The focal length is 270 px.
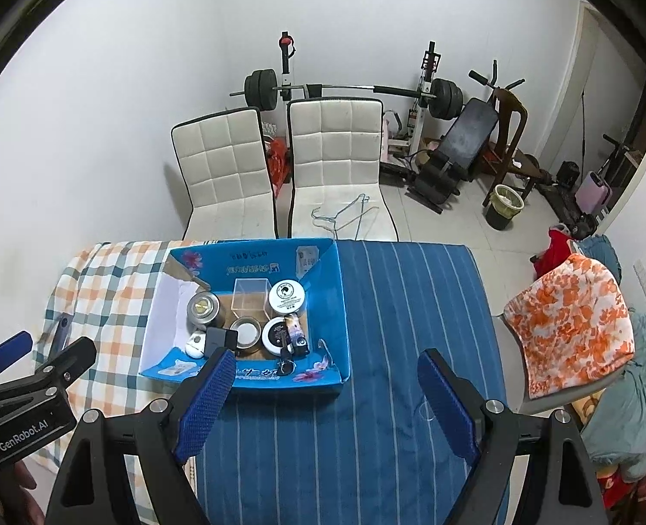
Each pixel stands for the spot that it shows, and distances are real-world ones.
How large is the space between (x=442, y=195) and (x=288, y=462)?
1776 millimetres

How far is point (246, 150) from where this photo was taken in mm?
1050

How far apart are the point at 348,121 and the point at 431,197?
96.1 cm

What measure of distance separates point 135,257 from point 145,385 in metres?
0.366

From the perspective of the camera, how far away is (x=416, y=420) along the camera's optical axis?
15.30 inches

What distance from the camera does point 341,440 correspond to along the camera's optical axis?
14.75 inches

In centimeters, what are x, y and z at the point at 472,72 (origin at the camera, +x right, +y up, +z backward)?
(110.8, 145.7, -137.7)

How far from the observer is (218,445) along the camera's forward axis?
14.23 inches

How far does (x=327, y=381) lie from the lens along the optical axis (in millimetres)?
338

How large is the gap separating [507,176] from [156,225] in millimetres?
2895

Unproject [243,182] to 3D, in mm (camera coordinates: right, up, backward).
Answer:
(-367, 372, -1155)

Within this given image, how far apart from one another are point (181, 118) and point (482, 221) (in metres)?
2.102

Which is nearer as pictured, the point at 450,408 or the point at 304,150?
the point at 450,408

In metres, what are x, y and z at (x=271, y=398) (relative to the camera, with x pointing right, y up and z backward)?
(-0.092, -0.237, -0.417)

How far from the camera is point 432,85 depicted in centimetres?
148.5

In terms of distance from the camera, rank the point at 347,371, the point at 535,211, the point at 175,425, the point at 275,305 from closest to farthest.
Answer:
the point at 175,425, the point at 347,371, the point at 275,305, the point at 535,211

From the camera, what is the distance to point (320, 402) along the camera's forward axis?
1.360ft

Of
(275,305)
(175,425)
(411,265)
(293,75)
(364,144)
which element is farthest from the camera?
(293,75)

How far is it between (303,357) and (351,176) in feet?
3.173

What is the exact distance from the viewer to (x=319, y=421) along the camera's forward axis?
15.55 inches

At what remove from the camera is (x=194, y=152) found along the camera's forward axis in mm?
1006

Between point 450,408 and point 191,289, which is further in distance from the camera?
point 191,289

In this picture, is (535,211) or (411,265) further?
(535,211)
